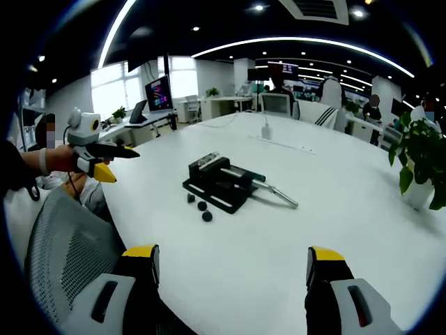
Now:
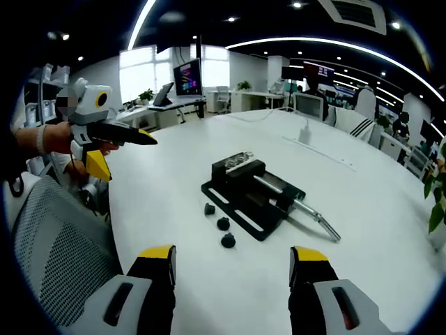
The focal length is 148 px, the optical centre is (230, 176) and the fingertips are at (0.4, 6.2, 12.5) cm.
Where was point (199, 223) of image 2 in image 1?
[183, 209]
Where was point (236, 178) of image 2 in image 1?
[207, 172]
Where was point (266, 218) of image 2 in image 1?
[233, 197]
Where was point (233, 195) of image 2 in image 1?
[207, 185]
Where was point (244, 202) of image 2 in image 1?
[216, 189]
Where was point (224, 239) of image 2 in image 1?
[204, 216]
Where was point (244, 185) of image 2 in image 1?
[214, 177]
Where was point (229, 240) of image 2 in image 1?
[208, 216]
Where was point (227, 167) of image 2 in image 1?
[199, 165]
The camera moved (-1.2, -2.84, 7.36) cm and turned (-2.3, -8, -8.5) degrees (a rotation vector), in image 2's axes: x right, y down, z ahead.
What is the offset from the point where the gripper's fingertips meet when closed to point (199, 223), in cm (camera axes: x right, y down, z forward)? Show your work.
Match in image 1: (183, 209)
Lens distortion: small
Without the rotation = (183, 209) rotated by (2.3, 8, 8.5) degrees = (201, 196)
Disparity in y = 196 - 223 = -27 px
Pixels from centre = 196 - 176 = 20 px
Depth = (focal length * move down - pixels from centre * move ahead) / disparity = (148 * (-2.84) - 20 * 7.36) / (-27) = (-420.32 - 147.2) / (-27) = -567.52 / (-27) = 21.0 cm
Right of the camera ≈ -4.5 cm
Down from the camera ≈ 7.0 cm
Offset = (right, down, depth) - fingertips = (-4.5, 7.0, 21.0) - (0.4, 6.2, 12.5) = (-4.9, 0.8, 8.5) cm
If I closed now, would that point be between the fingertips? no
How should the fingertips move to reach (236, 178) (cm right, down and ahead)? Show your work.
Match in image 1: (207, 172)
Lens distortion: small
Without the rotation = (207, 172) rotated by (2.3, 8, 8.5) degrees = (229, 164)
Disparity in y = 164 - 178 = -14 px
Pixels from centre = 164 - 176 = -12 px
Depth = (focal length * move down - pixels from centre * move ahead) / disparity = (148 * (-2.84) - (-12) * 7.36) / (-14) = (-420.32 - (-88.32)) / (-14) = -332 / (-14) = 23.7 cm
Right of the camera = (x - centre x) * depth / focal length = (236 - 230) * 23.7 / 148 = 1.0 cm
Down from the camera = (y - centre y) * depth / focal length = (178 - 176) * 23.7 / 148 = 0.3 cm
Offset = (right, down, depth) - fingertips = (1.0, 0.3, 23.7) - (0.4, 6.2, 12.5) = (0.6, -5.9, 11.2) cm
If I closed now, would that point be between the fingertips? no
